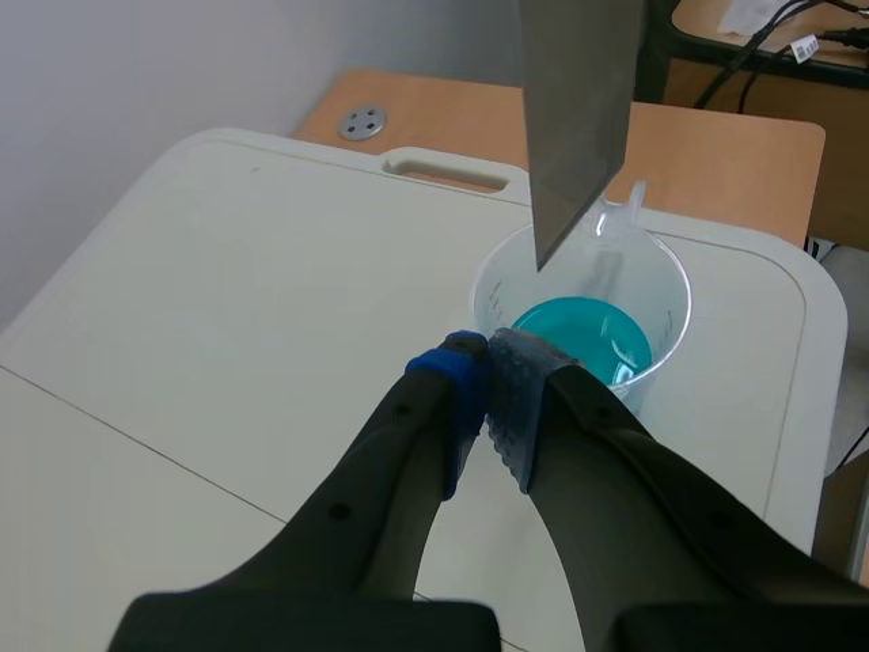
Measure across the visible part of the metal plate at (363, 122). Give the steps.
Real span ≈ 7.9 cm
Edges: (339, 134), (384, 111)
Span in the image = √((384 − 339)² + (134 − 111)²) = 51 px
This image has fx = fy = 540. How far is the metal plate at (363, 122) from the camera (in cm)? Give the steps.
Distance = focal length × real span / span in the image = 540 × 7.9 / 51 = 83.6 cm
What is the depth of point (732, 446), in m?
0.264
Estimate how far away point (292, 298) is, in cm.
37.2
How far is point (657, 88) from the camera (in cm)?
88.3
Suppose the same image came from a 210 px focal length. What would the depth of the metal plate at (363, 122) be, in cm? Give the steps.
Distance = focal length × real span / span in the image = 210 × 7.9 / 51 = 32.5 cm
